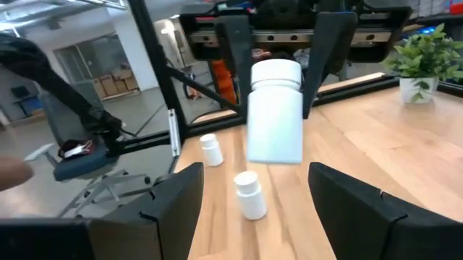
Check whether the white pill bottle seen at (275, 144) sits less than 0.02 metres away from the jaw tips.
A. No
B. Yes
A
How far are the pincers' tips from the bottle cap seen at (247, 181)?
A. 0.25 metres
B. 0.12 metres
A
